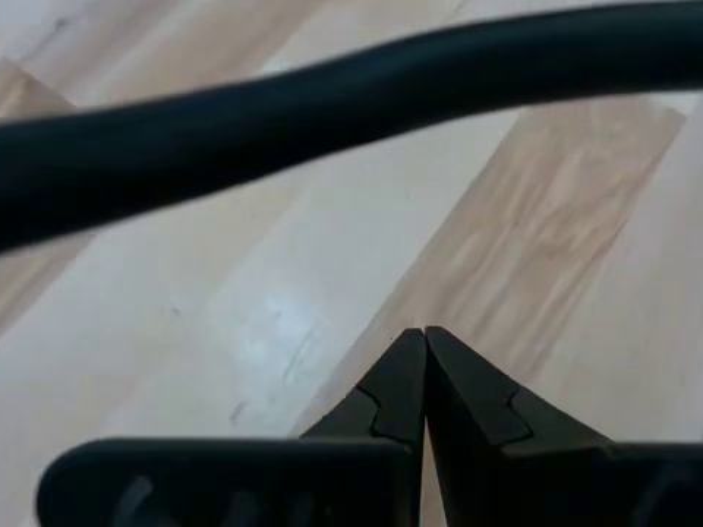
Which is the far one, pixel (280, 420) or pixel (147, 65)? Pixel (147, 65).
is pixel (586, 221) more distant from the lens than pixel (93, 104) No.
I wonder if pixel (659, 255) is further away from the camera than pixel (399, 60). Yes.
